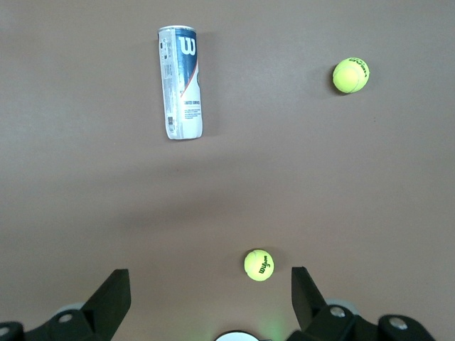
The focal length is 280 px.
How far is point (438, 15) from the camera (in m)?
0.550
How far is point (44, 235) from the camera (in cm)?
67.1
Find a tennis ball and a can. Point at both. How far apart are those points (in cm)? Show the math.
Tennis ball: pixel (351, 74), depth ≈ 52.8 cm
Can: pixel (179, 62), depth ≈ 51.8 cm
Difference in the image plane ≈ 33.1 cm
Depth difference = 52.8 - 51.8 = 1.0 cm
Distance = sqrt(difference in the image plane^2 + depth difference^2) = sqrt(33.1^2 + 1.0^2) = 33.1 cm
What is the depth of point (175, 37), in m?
0.507
